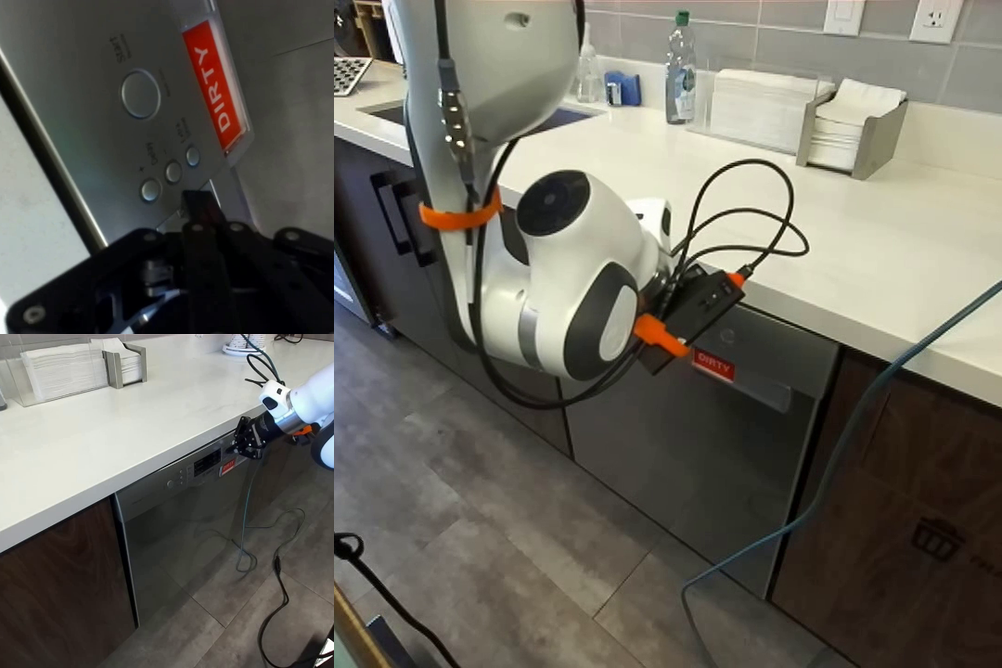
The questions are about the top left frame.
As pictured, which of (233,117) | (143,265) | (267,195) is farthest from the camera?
(267,195)

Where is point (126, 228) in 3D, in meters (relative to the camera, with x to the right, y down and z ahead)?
(-0.019, 0.028, 0.153)

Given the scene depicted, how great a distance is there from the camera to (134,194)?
15.5cm

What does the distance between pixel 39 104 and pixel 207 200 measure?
8.2 cm

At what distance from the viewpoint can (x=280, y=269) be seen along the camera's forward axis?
3.88 inches

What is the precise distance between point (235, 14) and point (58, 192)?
801 mm

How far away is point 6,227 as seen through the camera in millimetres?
115

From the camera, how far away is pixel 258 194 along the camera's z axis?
1063mm

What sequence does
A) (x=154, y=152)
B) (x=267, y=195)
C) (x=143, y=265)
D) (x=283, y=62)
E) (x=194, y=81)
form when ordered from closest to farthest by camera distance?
(x=143, y=265)
(x=154, y=152)
(x=194, y=81)
(x=283, y=62)
(x=267, y=195)

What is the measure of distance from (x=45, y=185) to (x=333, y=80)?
83.6 centimetres

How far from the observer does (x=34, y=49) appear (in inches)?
4.82

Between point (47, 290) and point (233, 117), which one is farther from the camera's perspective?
point (233, 117)

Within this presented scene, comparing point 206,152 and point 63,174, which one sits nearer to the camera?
point 63,174

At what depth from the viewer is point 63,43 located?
0.129 meters

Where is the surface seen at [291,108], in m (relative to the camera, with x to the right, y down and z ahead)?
(0.309, -0.147, 0.884)

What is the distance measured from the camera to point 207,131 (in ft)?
0.620

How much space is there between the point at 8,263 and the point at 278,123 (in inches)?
34.80

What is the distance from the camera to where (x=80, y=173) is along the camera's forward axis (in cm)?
13.7

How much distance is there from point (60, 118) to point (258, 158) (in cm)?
91.2

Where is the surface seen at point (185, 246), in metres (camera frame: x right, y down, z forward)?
(0.006, 0.026, 0.112)

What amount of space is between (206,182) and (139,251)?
85mm

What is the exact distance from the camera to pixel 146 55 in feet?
0.515

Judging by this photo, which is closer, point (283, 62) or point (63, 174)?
point (63, 174)
